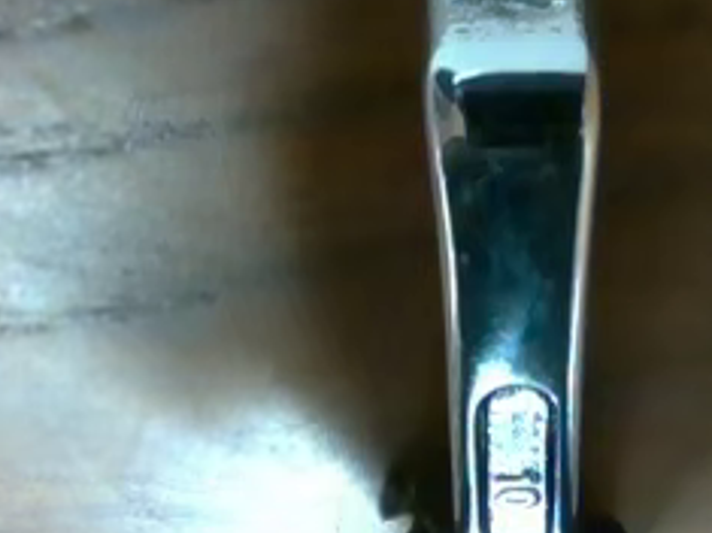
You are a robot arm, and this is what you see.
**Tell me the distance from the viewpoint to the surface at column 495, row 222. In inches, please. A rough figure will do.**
3 inches

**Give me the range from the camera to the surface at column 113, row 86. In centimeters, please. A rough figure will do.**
8 centimeters

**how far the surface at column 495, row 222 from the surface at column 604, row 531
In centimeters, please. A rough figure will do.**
3 centimeters

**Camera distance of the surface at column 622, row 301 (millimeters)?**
82 millimeters

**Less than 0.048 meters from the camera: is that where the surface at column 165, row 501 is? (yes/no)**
No

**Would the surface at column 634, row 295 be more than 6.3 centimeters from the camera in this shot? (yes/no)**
Yes

